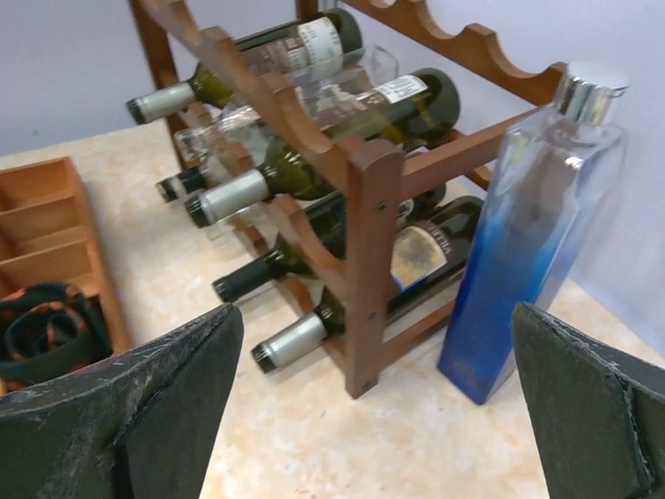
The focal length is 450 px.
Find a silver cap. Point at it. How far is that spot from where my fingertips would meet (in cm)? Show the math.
Where the fingertips would meet: at (376, 314), depth ≈ 14.9 cm
Silver cap: at (591, 87), depth ≈ 22.7 cm
Forward = object depth − fingertip depth = 22.7 − 14.9 = 7.8 cm
Right of the fingertips ≈ 10.7 cm
Down from the fingertips ≈ -10.4 cm
Distance = √(forward² + right² + down²) = √(7.8² + 10.7² + (-10.4)²) = 16.8 cm
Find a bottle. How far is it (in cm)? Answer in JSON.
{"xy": [561, 153], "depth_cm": 24.5}
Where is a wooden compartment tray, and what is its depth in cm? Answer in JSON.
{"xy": [50, 231], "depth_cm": 53.4}
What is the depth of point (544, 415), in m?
0.119
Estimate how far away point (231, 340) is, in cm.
13.7
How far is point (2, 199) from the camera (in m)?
0.555
